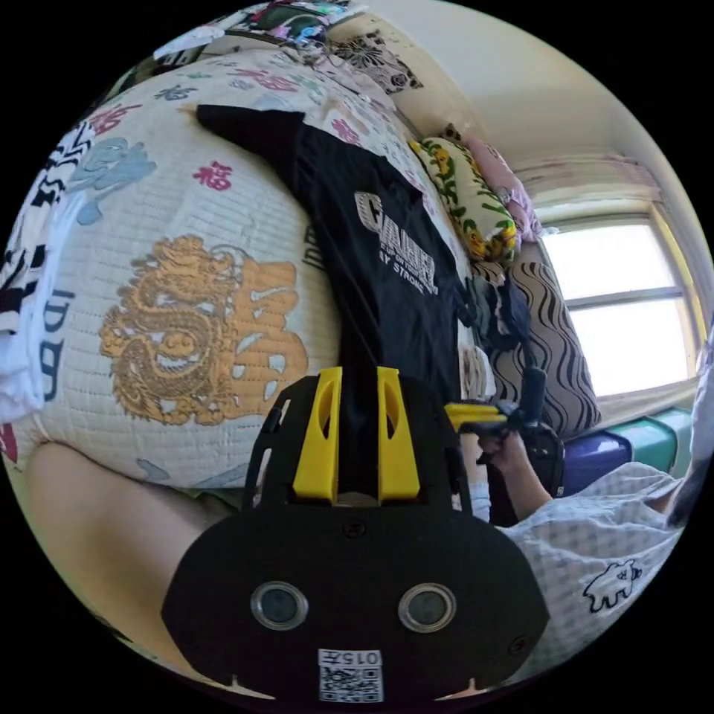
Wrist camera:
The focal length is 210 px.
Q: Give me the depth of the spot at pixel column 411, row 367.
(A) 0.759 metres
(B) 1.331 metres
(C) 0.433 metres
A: C
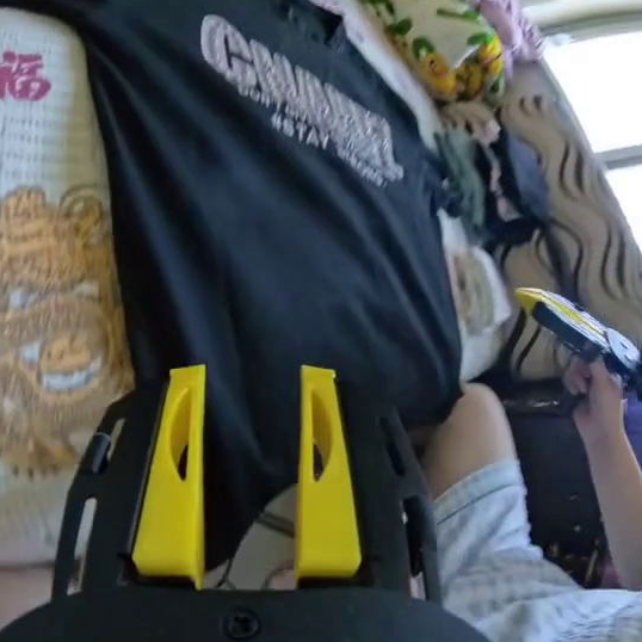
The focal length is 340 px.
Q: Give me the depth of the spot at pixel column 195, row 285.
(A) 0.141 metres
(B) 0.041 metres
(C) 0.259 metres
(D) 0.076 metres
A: C
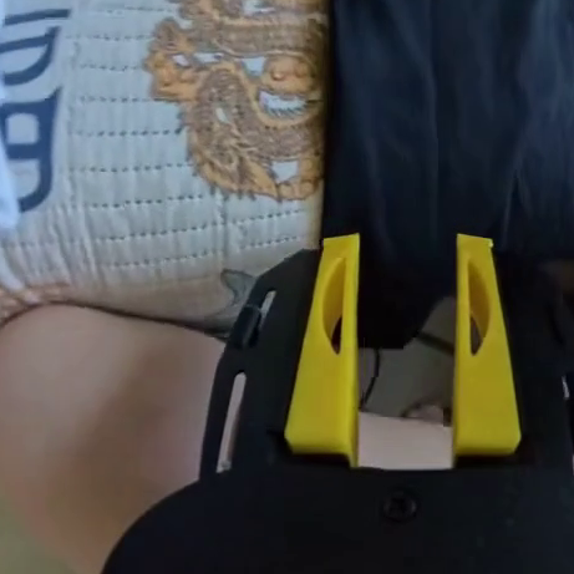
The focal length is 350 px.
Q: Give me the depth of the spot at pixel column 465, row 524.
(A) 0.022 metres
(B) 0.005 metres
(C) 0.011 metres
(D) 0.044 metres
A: D
